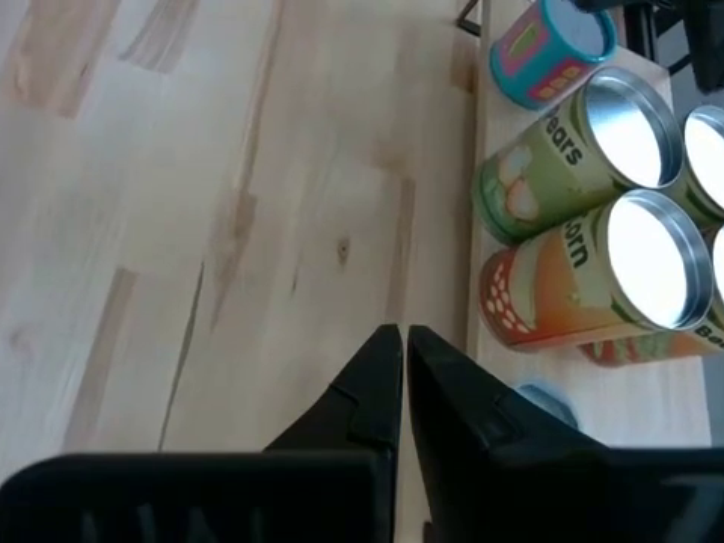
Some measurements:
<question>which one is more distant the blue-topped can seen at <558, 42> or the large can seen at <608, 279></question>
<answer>blue-topped can</answer>
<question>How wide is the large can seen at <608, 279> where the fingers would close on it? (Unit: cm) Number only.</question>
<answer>6.2</answer>
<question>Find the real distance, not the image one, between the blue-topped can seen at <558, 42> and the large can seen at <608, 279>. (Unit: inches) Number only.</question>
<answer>7.0</answer>
